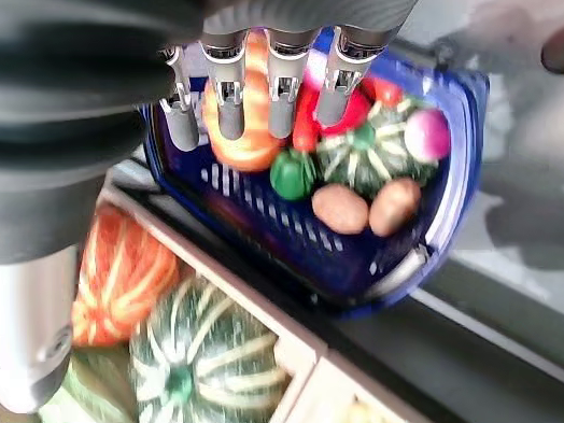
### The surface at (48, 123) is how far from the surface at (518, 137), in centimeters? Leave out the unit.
72.4

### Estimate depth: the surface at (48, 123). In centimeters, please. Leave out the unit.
4.8

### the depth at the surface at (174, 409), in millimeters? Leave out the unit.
413

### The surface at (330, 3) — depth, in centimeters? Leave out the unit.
8.5

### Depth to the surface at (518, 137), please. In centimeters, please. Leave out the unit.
61.9

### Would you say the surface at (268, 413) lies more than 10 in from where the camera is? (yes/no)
Yes

